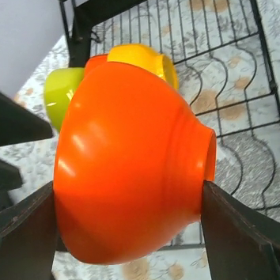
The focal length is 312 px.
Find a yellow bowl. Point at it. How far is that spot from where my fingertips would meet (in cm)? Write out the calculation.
Where the fingertips would meet: pixel (131, 188), depth ≈ 14.9 cm
Yellow bowl: pixel (146, 58), depth ≈ 37.1 cm
Forward = object depth − fingertip depth = 37.1 − 14.9 = 22.2 cm
Right of the fingertips ≈ 1.6 cm
Down from the fingertips ≈ -12.6 cm
Distance = √(forward² + right² + down²) = √(22.2² + 1.6² + (-12.6)²) = 25.6 cm
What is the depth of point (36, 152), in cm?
57.9
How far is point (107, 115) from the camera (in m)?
0.129
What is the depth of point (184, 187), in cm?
13.8
